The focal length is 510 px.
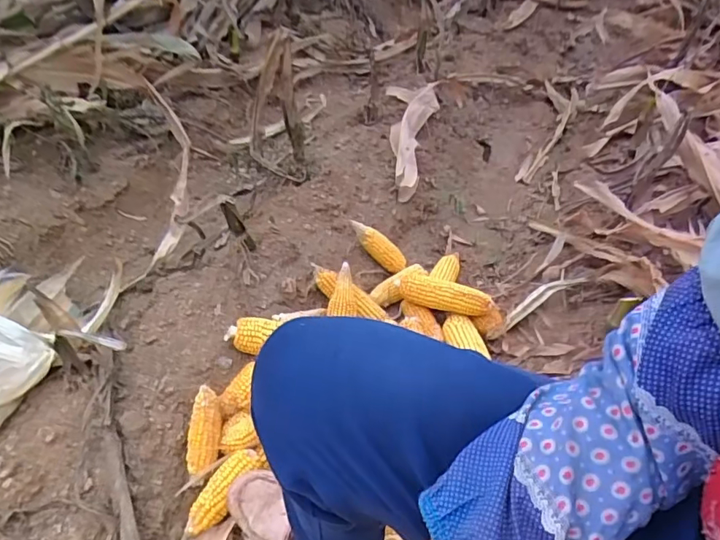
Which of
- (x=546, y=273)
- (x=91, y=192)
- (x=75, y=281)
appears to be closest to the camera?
(x=546, y=273)

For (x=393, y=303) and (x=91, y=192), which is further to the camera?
(x=91, y=192)

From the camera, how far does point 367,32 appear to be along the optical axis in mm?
1938

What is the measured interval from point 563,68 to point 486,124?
1.618 ft

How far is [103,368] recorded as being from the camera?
78.4 cm

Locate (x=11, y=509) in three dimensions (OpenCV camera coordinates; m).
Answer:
(-0.442, 0.306, 0.647)

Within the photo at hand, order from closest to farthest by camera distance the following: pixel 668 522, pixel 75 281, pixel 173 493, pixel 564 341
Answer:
pixel 668 522, pixel 173 493, pixel 564 341, pixel 75 281

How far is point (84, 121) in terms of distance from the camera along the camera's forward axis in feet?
4.239

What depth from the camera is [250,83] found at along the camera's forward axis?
63.15 inches

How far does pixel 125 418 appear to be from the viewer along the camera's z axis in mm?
734

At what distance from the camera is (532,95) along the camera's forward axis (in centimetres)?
164.9

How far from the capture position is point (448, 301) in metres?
0.932

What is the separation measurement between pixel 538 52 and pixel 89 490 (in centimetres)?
182.9

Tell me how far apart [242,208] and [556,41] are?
136.5 centimetres

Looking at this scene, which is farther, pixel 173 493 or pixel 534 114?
pixel 534 114

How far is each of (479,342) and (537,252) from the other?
1.001 ft

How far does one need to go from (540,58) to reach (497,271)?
3.432 feet

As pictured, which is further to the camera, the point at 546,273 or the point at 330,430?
the point at 546,273

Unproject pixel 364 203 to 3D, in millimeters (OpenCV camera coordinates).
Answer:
(12, -148, 1168)

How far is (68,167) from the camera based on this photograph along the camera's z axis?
123.8 centimetres

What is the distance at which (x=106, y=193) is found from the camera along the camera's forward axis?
4.095ft

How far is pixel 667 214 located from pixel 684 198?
4.5 centimetres

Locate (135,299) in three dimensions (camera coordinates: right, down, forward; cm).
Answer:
(-44.3, 6.1, 102.9)
